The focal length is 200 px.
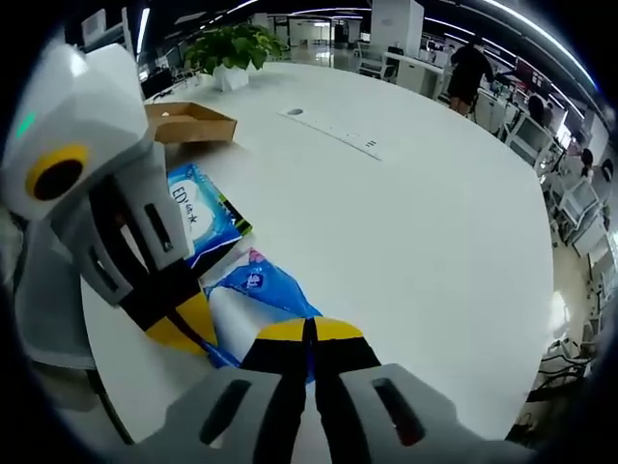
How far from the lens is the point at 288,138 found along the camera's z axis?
35.8 cm

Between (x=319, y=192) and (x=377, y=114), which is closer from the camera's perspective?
(x=319, y=192)

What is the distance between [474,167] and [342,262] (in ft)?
1.273

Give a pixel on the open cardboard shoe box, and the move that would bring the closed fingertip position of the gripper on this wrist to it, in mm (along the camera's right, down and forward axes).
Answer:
[190, 122], offset (-199, -223, 121)

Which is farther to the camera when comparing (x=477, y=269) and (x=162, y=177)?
(x=477, y=269)

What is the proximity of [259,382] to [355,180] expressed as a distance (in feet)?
0.909

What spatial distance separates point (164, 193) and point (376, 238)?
211 millimetres

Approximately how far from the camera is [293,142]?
0.350 m

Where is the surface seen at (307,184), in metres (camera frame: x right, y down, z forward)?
(-0.003, -0.063, 0.282)

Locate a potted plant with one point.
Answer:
[232,43]

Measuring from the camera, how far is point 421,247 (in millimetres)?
218

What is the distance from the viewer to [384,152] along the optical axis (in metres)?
0.332

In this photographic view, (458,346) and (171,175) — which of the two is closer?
(458,346)

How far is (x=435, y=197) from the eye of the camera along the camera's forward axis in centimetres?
26.7

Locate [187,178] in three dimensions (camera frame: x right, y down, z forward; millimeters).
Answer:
(-177, -73, 251)

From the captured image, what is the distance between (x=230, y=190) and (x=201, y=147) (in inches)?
7.23

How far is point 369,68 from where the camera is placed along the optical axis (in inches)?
90.88

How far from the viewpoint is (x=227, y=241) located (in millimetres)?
187

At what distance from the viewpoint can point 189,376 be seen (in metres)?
0.135
